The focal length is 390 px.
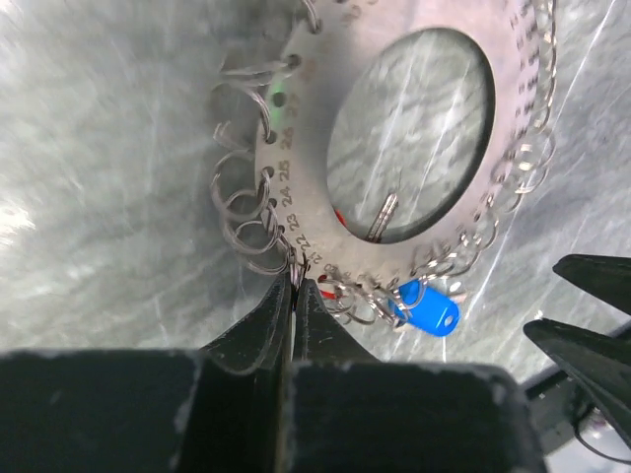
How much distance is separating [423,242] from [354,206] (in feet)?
0.147

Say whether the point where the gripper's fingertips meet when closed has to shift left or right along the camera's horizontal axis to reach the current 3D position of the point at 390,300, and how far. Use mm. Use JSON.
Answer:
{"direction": "right", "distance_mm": 44}

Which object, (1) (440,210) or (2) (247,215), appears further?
(1) (440,210)

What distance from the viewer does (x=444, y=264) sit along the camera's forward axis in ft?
0.674

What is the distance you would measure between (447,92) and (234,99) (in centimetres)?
9.1

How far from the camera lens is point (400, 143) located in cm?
16.2

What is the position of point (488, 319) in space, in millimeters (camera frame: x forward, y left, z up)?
(253, -115, -53)

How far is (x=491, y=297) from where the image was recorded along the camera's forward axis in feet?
0.795

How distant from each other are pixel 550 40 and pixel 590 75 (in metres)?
0.041

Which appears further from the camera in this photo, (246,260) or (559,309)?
(559,309)

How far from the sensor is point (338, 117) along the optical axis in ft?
0.475

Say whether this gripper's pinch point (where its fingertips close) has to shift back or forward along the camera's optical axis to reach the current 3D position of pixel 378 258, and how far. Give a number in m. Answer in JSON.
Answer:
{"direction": "forward", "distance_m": 0.028}

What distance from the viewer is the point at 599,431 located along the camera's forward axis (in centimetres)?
43.0

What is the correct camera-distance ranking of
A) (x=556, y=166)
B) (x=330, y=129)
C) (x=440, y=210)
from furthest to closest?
(x=556, y=166) → (x=440, y=210) → (x=330, y=129)

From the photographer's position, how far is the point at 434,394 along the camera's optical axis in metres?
0.031

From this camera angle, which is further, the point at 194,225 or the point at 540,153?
the point at 540,153

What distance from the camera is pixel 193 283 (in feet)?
0.483

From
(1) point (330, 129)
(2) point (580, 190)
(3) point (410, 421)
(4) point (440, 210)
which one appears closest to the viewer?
(3) point (410, 421)

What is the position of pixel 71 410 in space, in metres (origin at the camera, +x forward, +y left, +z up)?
(0.031, 0.019, -0.014)

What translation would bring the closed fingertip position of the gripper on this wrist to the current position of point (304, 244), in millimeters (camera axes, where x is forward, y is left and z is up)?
(7, -2, 15)

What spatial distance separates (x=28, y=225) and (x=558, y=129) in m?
0.240

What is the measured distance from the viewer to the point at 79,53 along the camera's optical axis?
103 mm

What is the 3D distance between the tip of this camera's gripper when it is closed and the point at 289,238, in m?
0.018

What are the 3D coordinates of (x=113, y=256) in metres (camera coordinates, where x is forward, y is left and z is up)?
(0.130, 0.068, -0.006)

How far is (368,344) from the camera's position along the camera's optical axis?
0.683 ft

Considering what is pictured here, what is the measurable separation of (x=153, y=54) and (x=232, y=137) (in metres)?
0.033

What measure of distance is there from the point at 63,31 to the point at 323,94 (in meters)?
0.078
